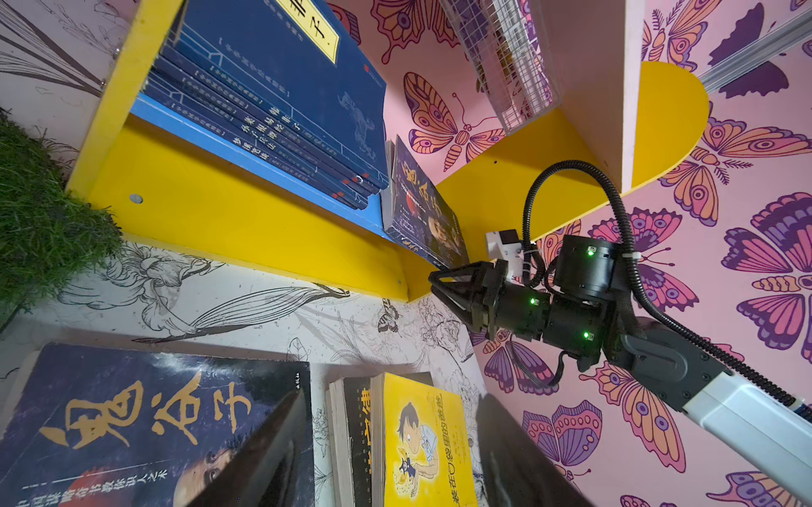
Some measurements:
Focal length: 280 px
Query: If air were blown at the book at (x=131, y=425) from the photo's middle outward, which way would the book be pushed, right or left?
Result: left
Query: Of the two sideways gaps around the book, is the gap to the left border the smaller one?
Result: yes
